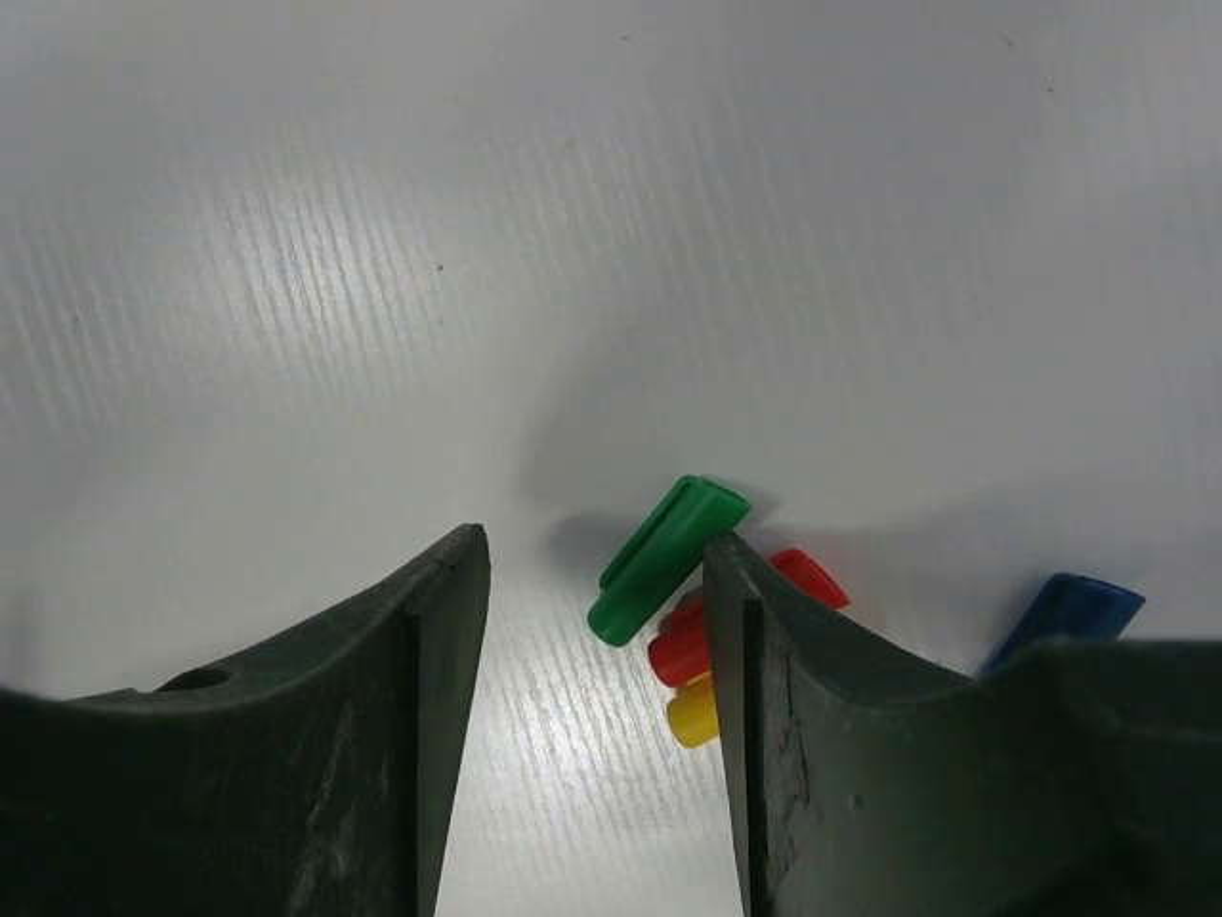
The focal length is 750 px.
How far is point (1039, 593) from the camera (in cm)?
14.7
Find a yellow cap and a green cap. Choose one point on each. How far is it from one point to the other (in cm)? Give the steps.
Yellow cap: at (694, 707), depth ≈ 15.7 cm
Green cap: at (697, 511), depth ≈ 15.1 cm
Offset in the image plane ≈ 4.2 cm
Depth offset = 15.7 − 15.1 = 0.6 cm
Straight-line distance = √(offset in the image plane² + depth offset²) = √(4.2² + 0.6²) = 4.2 cm
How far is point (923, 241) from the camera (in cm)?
14.1
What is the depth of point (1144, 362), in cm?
13.7
